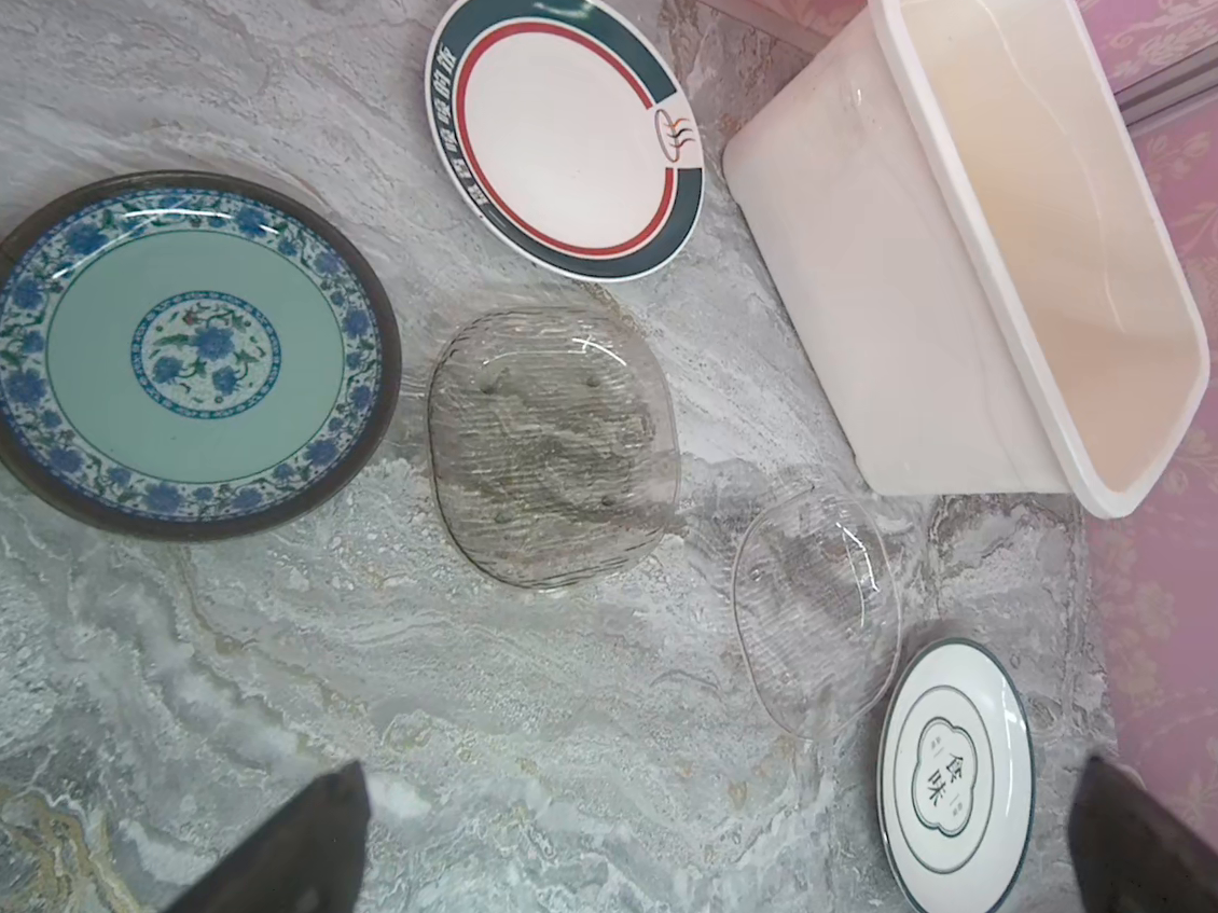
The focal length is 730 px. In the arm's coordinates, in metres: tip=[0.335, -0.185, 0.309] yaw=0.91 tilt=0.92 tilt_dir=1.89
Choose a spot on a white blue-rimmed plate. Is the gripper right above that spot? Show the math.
White blue-rimmed plate: at (557, 108)
Where the gripper would land: (313, 656)
Gap right in the image ≈ 0.100 m
Gap up in the image ≈ 0.300 m
Image right, in the arm's axes = (cos(yaw), sin(yaw)) = (cos(0.91), sin(0.91)) = (0.614, 0.790)
Image up, in the arm's axes = (-sin(yaw), cos(yaw)) = (-0.790, 0.614)
Move = gap right × image right + gap up × image up = 0.100 × (0.614, 0.790) + 0.300 × (-0.790, 0.614) = (-0.176, 0.263) m
Target = tip + move = (0.335, -0.185) + (-0.176, 0.263) = (0.159, 0.078) m
Length of the move = √((-0.176)² + 0.263²) = 0.316 m
Lined up (within 0.02 m)? 0.316 ≥ 0.02, so no
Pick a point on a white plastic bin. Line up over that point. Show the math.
White plastic bin: at (938, 189)
Where the gripper would land: (313, 656)
Gap right in the image ≈ 0.250 m
Gap up in the image ≈ 0.224 m
Image right, in the arm's axes = (cos(yaw), sin(yaw)) = (cos(0.91), sin(0.91)) = (0.614, 0.790)
Image up, in the arm's axes = (-sin(yaw), cos(yaw)) = (-0.790, 0.614)
Move = gap right × image right + gap up × image up = 0.250 × (0.614, 0.790) + 0.224 × (-0.790, 0.614) = (-0.023, 0.335) m
Target = tip + move = (0.335, -0.185) + (-0.023, 0.335) = (0.312, 0.150) m
Length of the move = √((-0.023)² + 0.335²) = 0.336 m
Lined up to begin with (within 0.02 m)? 0.336 ≥ 0.02, so no
